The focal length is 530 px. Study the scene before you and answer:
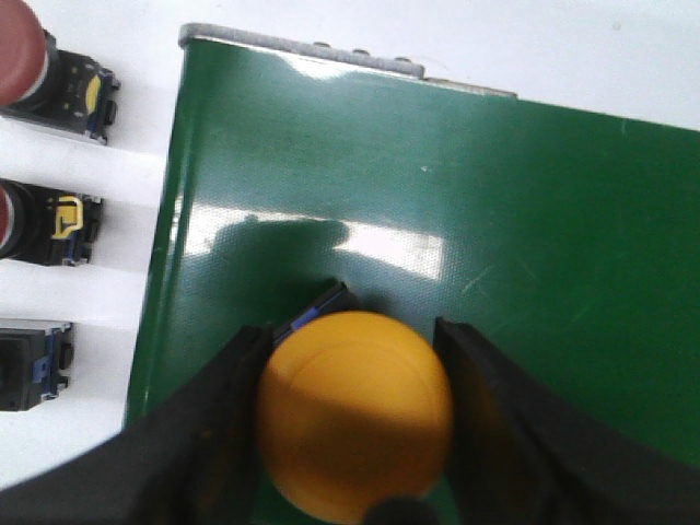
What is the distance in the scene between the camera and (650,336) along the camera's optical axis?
0.184 metres

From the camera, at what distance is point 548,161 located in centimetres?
18.2

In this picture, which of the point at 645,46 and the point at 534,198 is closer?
the point at 534,198

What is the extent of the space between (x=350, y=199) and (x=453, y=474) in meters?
0.093

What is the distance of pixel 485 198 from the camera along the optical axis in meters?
0.180

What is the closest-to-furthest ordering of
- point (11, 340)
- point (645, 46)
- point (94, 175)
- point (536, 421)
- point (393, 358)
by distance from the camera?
point (536, 421), point (393, 358), point (11, 340), point (94, 175), point (645, 46)

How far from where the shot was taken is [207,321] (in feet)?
0.565

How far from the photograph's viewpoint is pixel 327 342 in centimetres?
10.7

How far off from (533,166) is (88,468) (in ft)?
0.516

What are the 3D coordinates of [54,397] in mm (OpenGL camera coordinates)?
(-120, -64, -219)

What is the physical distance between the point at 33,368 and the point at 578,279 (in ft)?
0.650

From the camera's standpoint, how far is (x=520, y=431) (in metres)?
0.080

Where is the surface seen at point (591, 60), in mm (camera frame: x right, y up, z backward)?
(114, 84, -257)

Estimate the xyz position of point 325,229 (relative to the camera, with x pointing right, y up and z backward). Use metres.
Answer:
(-0.008, 0.003, -0.175)

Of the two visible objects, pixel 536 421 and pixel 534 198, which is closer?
pixel 536 421

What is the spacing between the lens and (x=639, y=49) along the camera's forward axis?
0.259 metres

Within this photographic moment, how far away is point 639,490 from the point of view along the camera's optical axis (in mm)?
62

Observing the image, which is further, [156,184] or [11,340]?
[156,184]

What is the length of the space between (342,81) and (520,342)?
10.5 cm

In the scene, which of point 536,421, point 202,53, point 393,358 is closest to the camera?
point 536,421

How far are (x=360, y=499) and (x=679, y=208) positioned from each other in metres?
0.152

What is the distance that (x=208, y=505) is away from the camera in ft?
0.249

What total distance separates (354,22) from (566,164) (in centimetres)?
12.2
